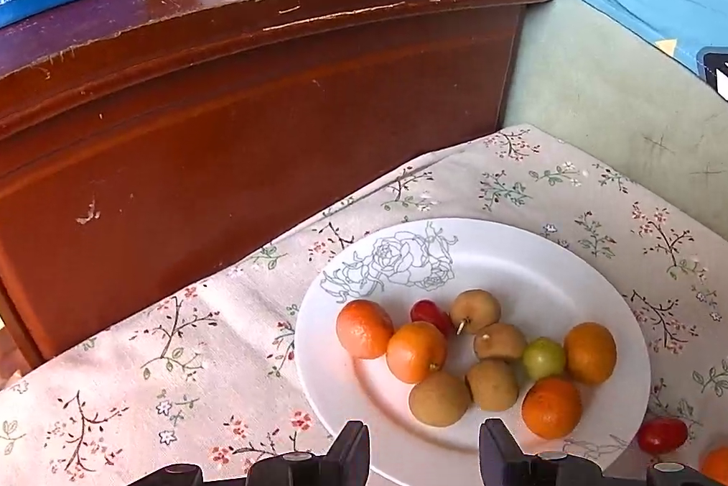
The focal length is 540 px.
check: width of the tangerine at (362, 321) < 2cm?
no
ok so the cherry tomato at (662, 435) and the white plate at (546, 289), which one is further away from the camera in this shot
the white plate
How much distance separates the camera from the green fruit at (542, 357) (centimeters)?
about 27cm
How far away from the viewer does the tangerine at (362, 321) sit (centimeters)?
about 28cm
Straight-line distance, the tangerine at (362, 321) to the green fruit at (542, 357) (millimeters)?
about 95mm
